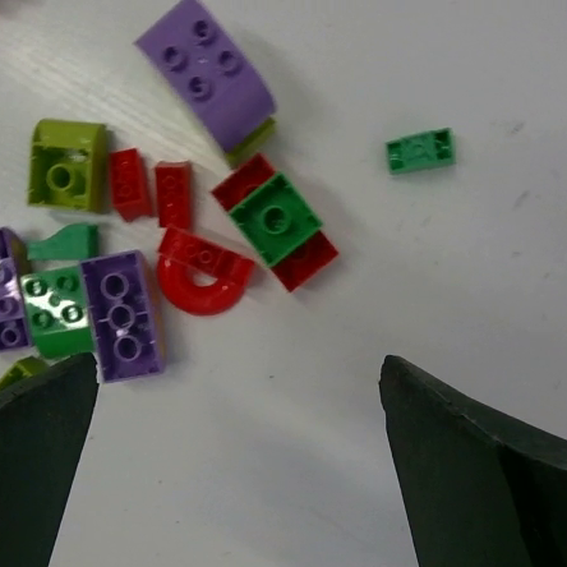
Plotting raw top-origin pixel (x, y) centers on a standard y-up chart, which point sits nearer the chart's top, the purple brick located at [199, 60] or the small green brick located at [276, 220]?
the small green brick
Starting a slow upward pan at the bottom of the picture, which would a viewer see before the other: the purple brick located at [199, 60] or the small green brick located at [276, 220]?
the small green brick
